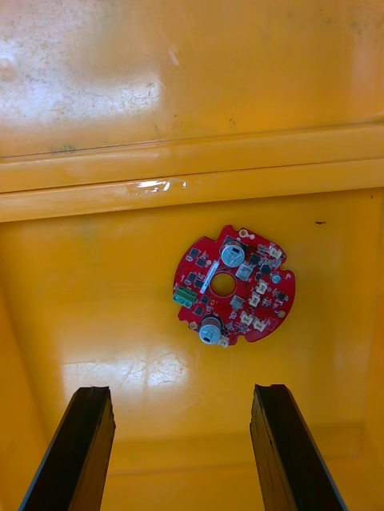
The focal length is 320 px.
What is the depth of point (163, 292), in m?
0.252
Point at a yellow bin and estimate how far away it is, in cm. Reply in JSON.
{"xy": [198, 89], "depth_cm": 20.9}
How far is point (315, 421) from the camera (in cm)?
29.3
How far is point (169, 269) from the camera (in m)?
0.247
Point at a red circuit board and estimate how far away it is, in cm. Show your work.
Pixel: (195, 270)
Endpoints: (181, 259), (286, 315)
Span in pixels = sqrt((286 - 181)^2 + (315 - 259)^2) = 119 px
Real span ≈ 9.2 cm
Depth = focal length * real span / span in pixels = 320 * 9.2 / 119 = 24.7 cm
